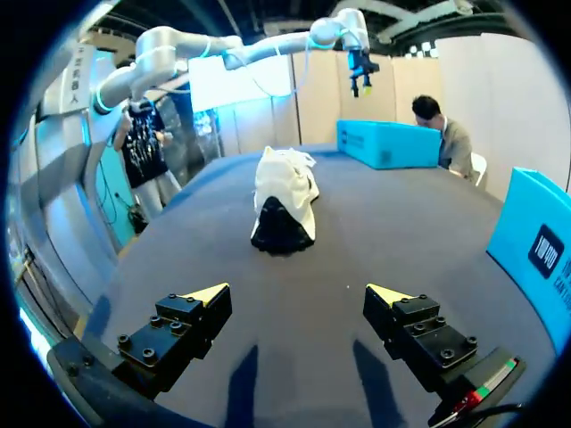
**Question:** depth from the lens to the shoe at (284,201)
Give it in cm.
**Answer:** approx. 21.8 cm

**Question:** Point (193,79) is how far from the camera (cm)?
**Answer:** approx. 132.8 cm

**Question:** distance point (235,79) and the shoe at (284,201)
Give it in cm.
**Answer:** approx. 198.1 cm

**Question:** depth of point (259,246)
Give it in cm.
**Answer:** approx. 25.7 cm

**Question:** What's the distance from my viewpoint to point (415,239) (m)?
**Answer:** approx. 0.240 m

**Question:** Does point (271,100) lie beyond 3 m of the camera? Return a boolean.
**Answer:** false

